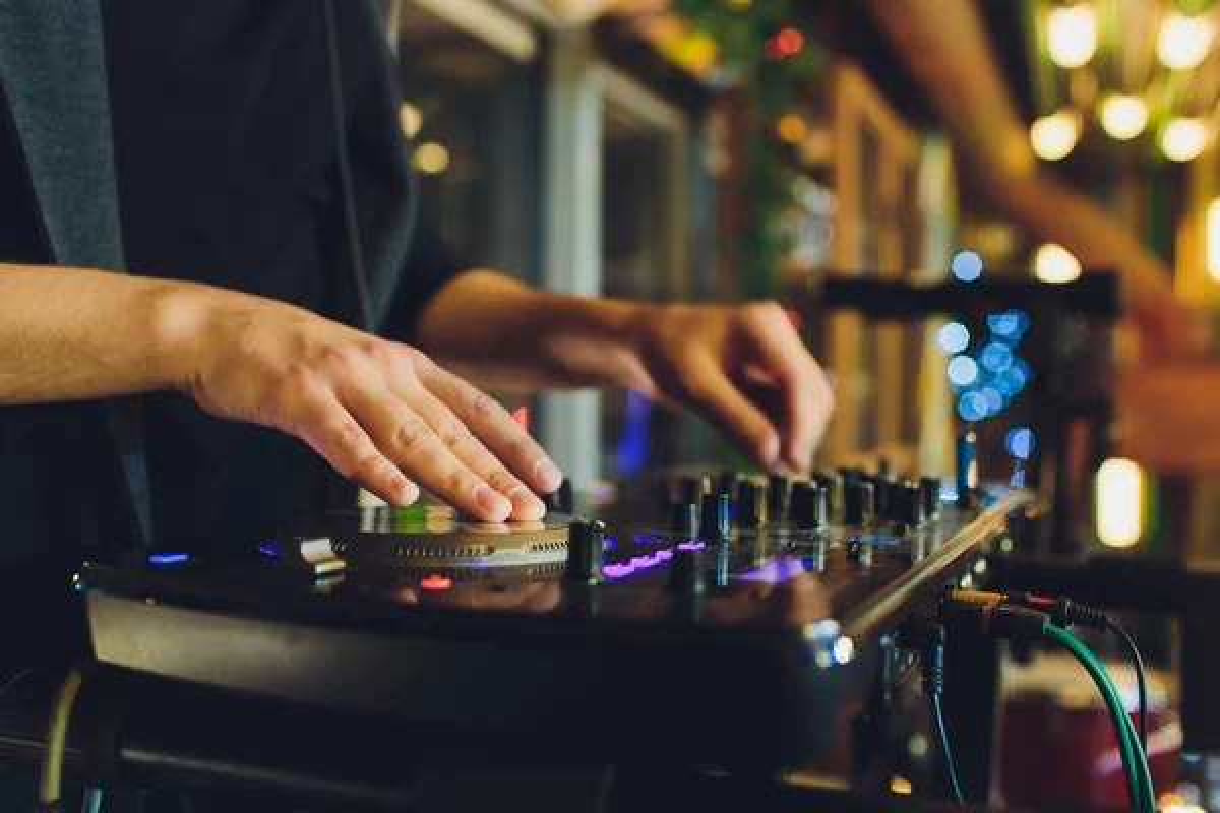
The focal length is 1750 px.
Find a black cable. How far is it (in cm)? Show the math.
Position in the image: (1139, 683)
Edges: (1117, 624), (1145, 755)
Apparent size = √((1145 − 1117)² + (755 − 624)²) = 134 px
Actual size ≈ 7.1 cm
Distance from the camera = focal length × actual size ÷ apparent size = 1750 × 7.1 ÷ 134 = 92.7 cm
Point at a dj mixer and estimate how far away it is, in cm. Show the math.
Position in the image: (574, 616)
Edges: (94, 641), (981, 576)
Apparent size = √((981 − 94)² + (641 − 576)²) = 889 px
Actual size ≈ 38.3 cm
Distance from the camera = focal length × actual size ÷ apparent size = 1750 × 38.3 ÷ 889 = 75.4 cm
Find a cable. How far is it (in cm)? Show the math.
Position in the image: (934, 681)
Edges: (920, 620), (960, 803)
Apparent size = √((960 − 920)² + (803 − 620)²) = 187 px
Actual size ≈ 9.2 cm
Distance from the camera = focal length × actual size ÷ apparent size = 1750 × 9.2 ÷ 187 = 86.1 cm
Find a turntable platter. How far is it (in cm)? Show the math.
Position in the image: (438, 539)
Edges: (289, 531), (566, 545)
Apparent size = √((566 − 289)² + (545 − 531)²) = 277 px
Actual size ≈ 13.1 cm
Distance from the camera = focal length × actual size ÷ apparent size = 1750 × 13.1 ÷ 277 = 82.8 cm
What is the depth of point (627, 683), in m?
0.70
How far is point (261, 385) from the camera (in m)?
0.90
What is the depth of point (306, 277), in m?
1.27
